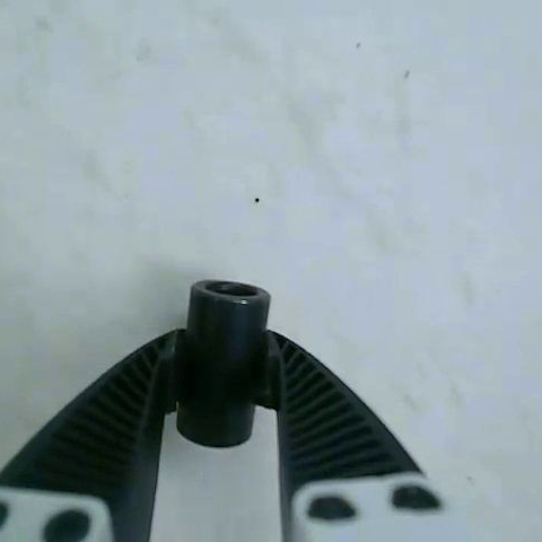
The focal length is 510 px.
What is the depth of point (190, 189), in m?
0.13
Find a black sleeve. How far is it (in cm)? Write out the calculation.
Pixel: (223, 359)
Edge pixels: (226, 281), (226, 446)
Size in pixels = 446 - 281 = 165 px
True size ≈ 3.8 cm
Distance = focal length × true size / size in pixels = 510 × 3.8 / 165 = 11.7 cm
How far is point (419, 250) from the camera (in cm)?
13.5
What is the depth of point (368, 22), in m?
0.13
